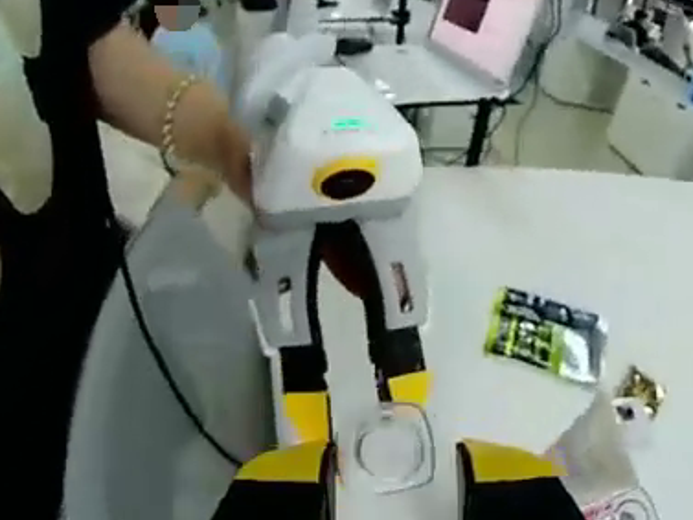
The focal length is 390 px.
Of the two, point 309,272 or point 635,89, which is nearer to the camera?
point 309,272

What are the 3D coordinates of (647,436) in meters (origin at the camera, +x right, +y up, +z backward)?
(0.338, -0.203, -0.312)

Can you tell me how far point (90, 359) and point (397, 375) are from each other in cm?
21.5

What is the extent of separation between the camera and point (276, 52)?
14.2 centimetres

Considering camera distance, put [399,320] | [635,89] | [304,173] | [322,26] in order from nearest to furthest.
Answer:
1. [304,173]
2. [399,320]
3. [322,26]
4. [635,89]

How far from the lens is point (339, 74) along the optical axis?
0.154 m

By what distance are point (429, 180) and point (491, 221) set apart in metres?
0.140

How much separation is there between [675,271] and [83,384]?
82.1 cm

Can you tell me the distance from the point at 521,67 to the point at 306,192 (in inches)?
25.95

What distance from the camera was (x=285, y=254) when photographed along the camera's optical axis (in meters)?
0.193

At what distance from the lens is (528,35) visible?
1.863 ft

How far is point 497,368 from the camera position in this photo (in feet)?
1.299

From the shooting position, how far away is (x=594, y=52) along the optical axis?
274.6 cm

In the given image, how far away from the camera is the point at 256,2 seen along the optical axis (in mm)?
1863

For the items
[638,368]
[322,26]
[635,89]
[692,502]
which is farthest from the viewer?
[635,89]

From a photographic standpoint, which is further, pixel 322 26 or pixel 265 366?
pixel 322 26

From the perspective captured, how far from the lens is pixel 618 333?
422 mm

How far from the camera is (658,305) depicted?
1.486ft

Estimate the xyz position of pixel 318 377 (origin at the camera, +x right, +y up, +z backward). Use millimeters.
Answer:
(-14, -55, -178)

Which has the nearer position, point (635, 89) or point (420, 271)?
point (420, 271)

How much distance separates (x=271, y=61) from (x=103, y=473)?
272mm

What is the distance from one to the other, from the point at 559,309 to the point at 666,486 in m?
0.272

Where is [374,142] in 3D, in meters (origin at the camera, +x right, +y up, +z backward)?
(0.010, 0.044, -0.143)
